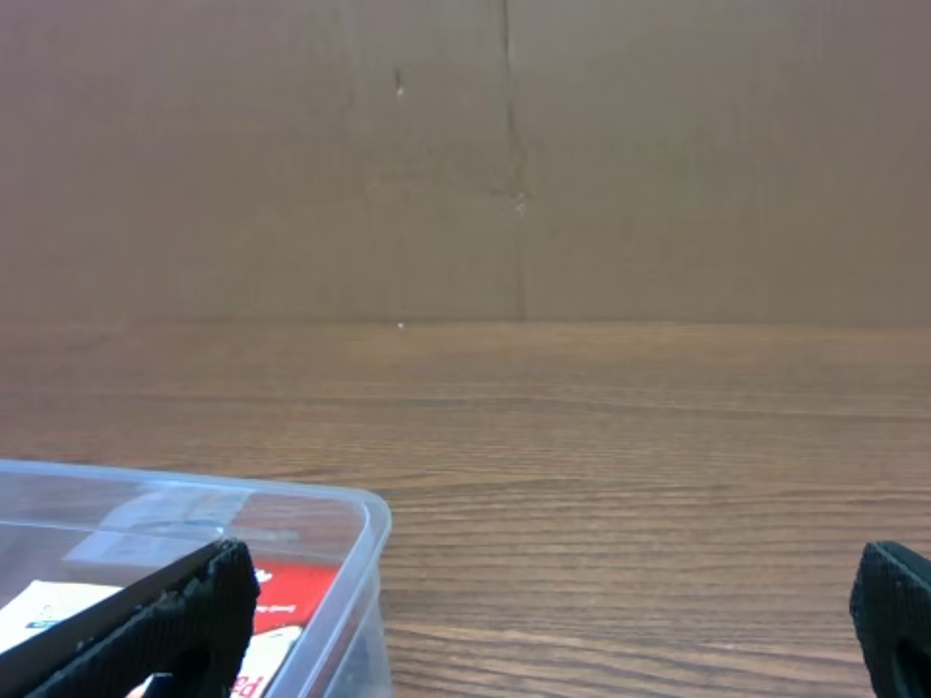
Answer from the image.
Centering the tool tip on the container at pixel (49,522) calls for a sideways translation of 0.23 metres left.
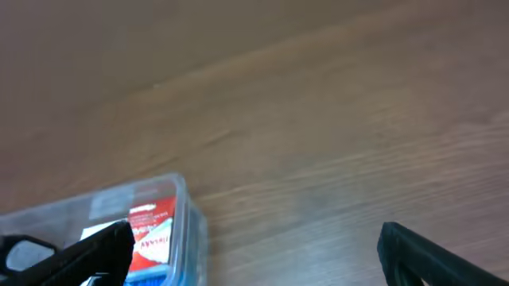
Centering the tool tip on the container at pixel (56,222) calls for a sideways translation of 0.28 metres left.
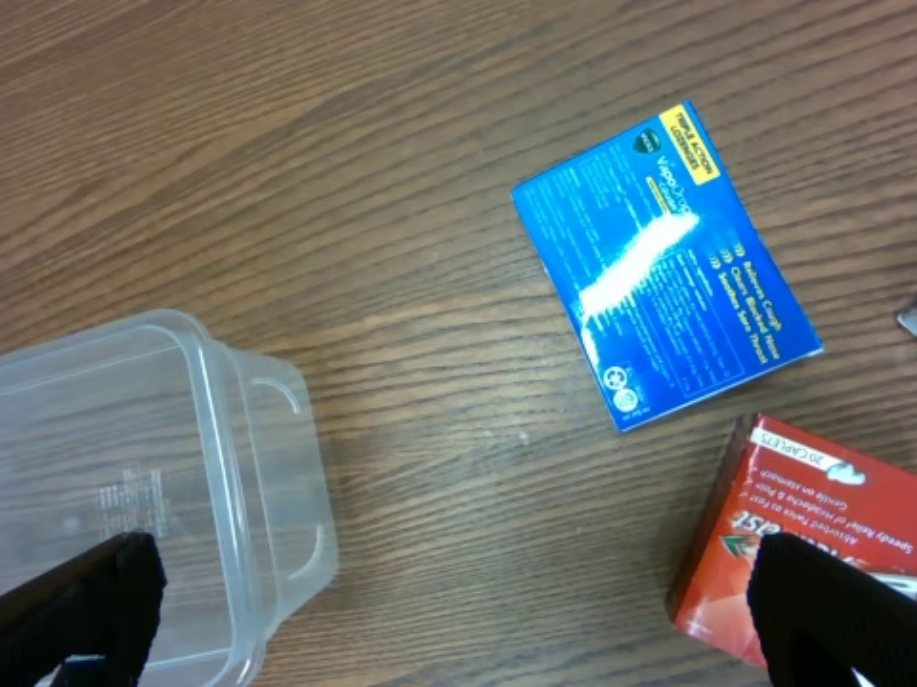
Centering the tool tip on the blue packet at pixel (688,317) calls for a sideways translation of 0.09 metres right.
